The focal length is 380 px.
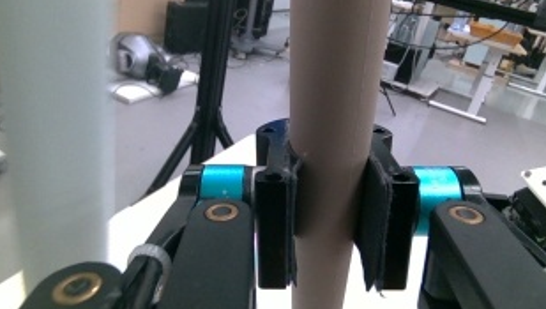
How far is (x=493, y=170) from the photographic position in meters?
2.614

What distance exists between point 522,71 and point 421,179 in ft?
20.259

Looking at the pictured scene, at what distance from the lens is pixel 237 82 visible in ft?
9.904

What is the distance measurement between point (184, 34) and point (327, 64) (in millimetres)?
3433

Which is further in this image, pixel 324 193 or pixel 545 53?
pixel 545 53

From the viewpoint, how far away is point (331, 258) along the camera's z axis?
0.102 metres

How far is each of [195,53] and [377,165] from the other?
3.530m

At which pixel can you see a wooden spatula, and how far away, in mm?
[336, 29], 72 mm

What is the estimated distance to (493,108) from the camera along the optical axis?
397.0 cm

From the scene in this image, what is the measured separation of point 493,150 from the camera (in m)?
2.942

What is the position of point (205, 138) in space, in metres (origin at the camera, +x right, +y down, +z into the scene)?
(-0.280, -0.068, 1.614)

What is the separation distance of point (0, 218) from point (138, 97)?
3.763 feet

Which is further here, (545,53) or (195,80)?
(545,53)

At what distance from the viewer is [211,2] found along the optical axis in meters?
1.395

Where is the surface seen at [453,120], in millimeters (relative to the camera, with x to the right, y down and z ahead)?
(1612, -301, 3362)

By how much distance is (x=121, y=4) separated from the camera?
9.488ft

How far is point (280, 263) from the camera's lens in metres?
0.086

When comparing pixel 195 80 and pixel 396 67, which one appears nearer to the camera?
pixel 195 80
